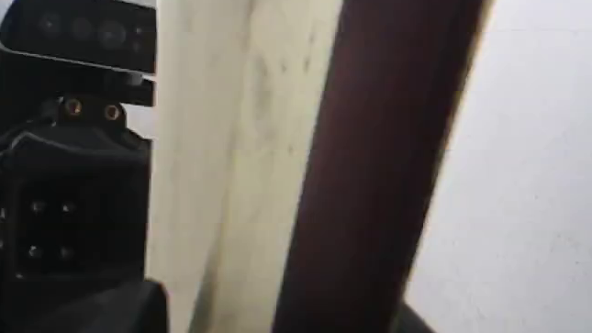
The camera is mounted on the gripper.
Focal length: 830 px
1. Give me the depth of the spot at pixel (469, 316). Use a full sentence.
The distance from the camera to the spot at pixel (469, 316) is 32.5 cm.
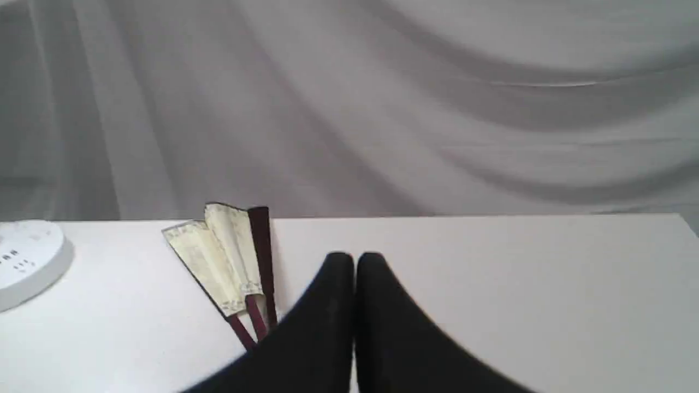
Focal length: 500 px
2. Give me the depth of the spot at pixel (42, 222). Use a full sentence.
The distance from the camera to the spot at pixel (42, 222) is 69.4 cm.
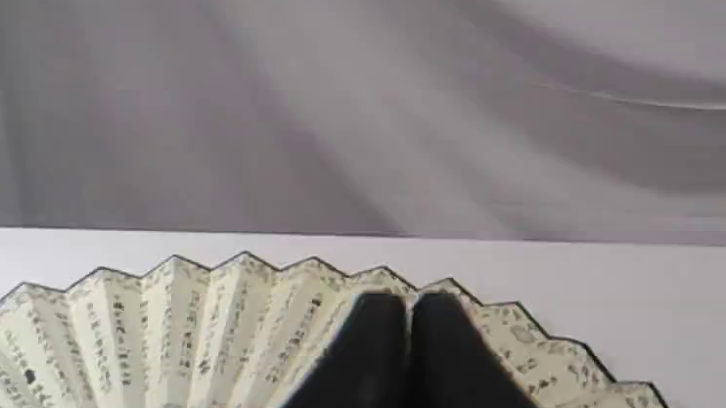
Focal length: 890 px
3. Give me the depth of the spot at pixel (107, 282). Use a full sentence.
The distance from the camera to the spot at pixel (107, 282) is 68.1 cm.
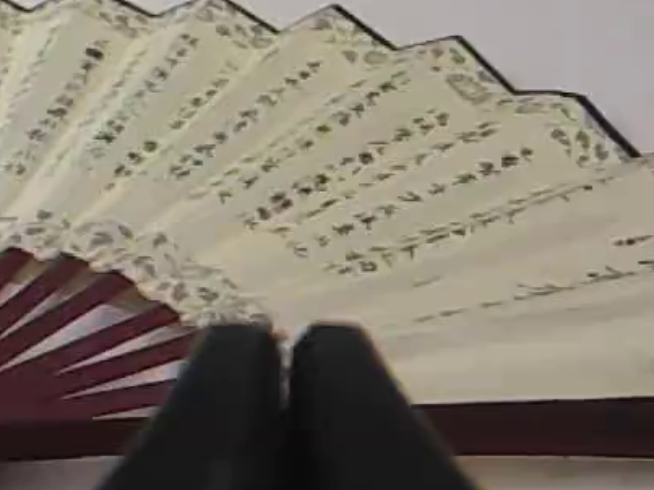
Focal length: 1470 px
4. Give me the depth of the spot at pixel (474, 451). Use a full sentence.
The distance from the camera to the spot at pixel (474, 451) is 39.4 cm.
